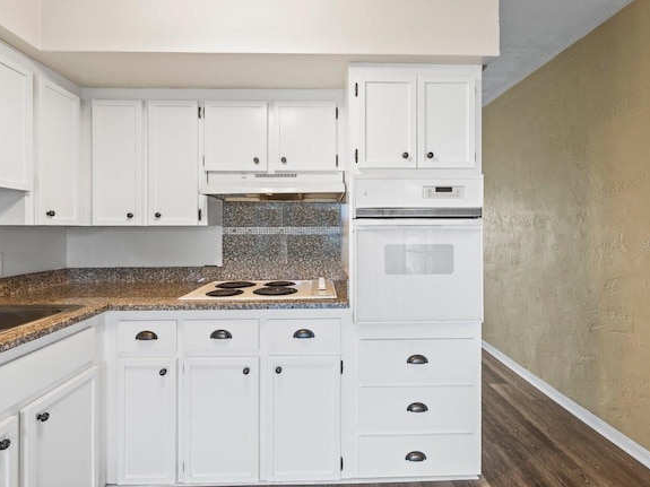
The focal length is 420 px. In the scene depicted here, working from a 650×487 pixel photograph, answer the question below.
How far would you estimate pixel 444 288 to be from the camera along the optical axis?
6.67 ft

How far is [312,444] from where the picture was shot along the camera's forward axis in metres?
2.06

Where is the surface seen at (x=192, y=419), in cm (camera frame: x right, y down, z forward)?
(-64, 86, 204)

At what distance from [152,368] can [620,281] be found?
271 cm

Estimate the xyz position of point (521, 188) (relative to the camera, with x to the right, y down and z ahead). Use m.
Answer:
(1.75, -0.49, 3.66)

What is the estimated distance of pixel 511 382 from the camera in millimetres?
3474

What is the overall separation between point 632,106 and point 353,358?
217 cm

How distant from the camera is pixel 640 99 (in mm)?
2320

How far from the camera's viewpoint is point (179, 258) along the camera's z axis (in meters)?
2.79

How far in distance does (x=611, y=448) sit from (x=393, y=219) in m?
1.96

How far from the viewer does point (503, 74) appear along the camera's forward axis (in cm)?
351

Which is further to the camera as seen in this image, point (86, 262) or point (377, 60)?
point (86, 262)

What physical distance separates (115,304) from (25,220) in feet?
1.95

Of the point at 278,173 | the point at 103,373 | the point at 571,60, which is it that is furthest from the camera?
the point at 571,60

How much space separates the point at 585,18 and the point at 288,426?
2.99 metres

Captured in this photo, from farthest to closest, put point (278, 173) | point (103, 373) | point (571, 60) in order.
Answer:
point (571, 60)
point (278, 173)
point (103, 373)

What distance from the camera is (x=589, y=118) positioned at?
109 inches

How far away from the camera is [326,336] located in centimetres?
206

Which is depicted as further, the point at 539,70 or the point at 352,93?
the point at 539,70

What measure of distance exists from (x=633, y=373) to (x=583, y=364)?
431mm

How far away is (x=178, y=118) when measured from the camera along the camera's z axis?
2.43m

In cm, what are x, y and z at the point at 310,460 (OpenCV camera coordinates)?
(-7, 107, 206)

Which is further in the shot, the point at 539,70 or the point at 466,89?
the point at 539,70
